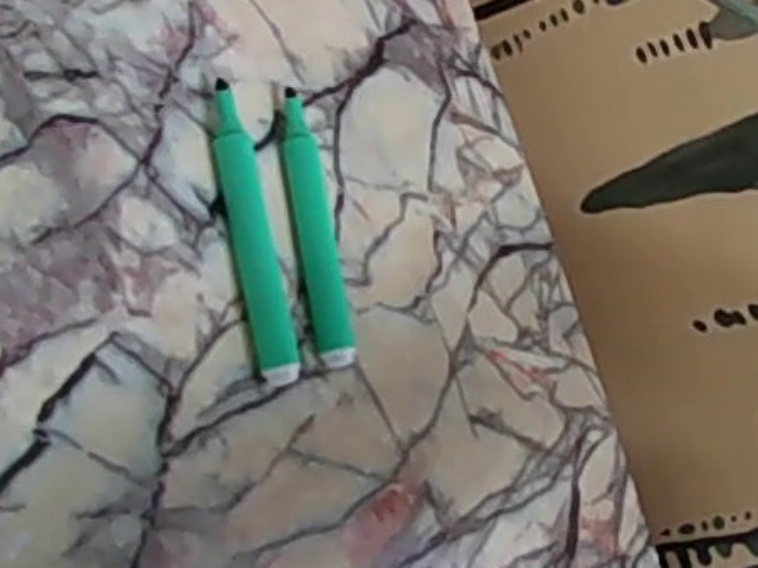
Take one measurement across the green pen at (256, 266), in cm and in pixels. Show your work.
Real size ~ 12.0 cm
Edges: (216, 87), (283, 385)
Size in the image = sqrt((283 - 216)**2 + (385 - 87)**2) = 305 px
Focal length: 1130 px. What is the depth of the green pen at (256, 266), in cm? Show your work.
Distance from the camera = focal length * real size / size in the image = 1130 * 12.0 / 305 = 44.5 cm
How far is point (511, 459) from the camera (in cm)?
59.3
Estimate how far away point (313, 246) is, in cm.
46.1
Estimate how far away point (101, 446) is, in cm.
34.1
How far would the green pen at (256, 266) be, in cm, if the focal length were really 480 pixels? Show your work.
Distance from the camera = focal length * real size / size in the image = 480 * 12.0 / 305 = 18.9 cm
